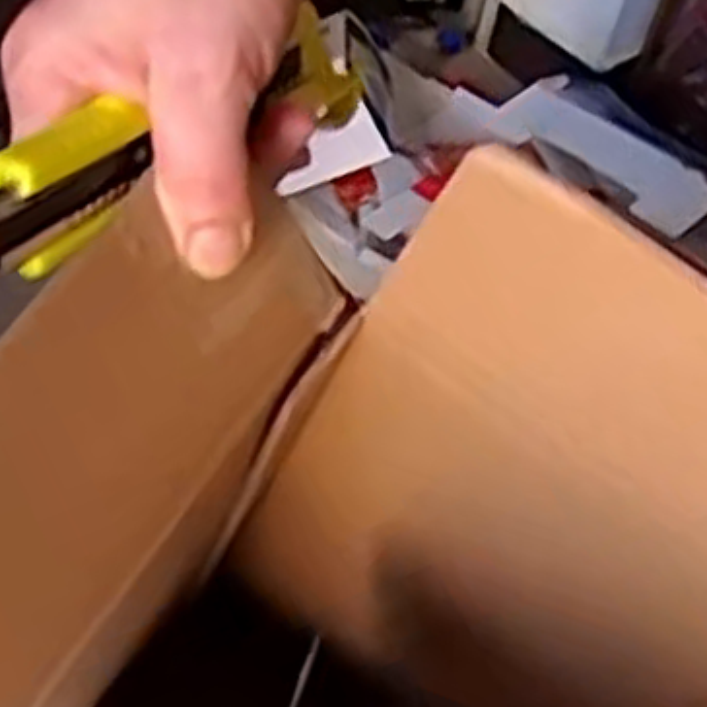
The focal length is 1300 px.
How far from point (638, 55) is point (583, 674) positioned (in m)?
1.162

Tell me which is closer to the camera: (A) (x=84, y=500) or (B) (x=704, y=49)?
(A) (x=84, y=500)

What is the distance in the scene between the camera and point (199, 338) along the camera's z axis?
1.094 feet

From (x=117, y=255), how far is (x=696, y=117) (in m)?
1.317

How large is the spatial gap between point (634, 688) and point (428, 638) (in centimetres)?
10.6

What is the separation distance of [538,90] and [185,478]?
1.018 m

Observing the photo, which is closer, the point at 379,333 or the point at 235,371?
the point at 235,371

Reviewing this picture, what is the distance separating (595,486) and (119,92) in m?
0.183

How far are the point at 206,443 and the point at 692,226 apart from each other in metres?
0.904

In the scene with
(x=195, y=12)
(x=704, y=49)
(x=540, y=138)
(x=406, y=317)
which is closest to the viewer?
(x=195, y=12)

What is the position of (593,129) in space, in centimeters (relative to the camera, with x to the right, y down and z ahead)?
(23.2, -21.9, 127.6)

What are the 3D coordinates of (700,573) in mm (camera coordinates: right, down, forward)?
(98, 62, 386)

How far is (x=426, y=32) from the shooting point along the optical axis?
5.494 ft

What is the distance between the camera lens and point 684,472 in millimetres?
363

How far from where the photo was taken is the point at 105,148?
29.4cm

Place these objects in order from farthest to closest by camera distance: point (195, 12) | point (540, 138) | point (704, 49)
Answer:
point (704, 49)
point (540, 138)
point (195, 12)

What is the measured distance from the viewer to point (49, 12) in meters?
0.298

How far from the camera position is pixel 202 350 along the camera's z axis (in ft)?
1.103

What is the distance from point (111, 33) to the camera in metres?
0.296

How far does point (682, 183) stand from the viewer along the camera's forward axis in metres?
1.203

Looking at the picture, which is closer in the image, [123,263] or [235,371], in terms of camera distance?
[123,263]

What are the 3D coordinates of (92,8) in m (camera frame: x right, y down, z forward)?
(-0.061, -0.081, 0.296)

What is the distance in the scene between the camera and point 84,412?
0.305m
